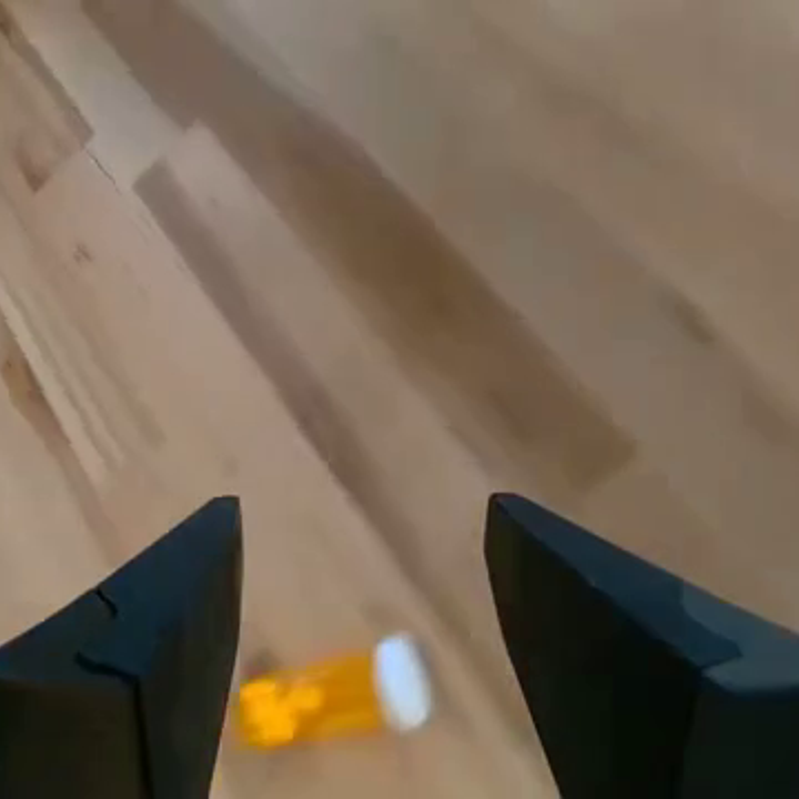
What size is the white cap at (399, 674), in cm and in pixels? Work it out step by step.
Physical size ≈ 2.7 cm
Opposite edges: (390, 638), (413, 728)
Size in pixels = sqrt((413 - 390)^2 + (728 - 638)^2) = 93 px
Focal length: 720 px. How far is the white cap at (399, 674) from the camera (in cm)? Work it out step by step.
Depth = focal length * physical size / size in pixels = 720 * 2.7 / 93 = 20.9 cm
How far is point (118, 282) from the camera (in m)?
0.32
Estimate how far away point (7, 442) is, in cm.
32.7
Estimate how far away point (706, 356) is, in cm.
23.1
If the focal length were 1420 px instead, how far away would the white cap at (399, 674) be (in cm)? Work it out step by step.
Depth = focal length * physical size / size in pixels = 1420 * 2.7 / 93 = 41.2 cm
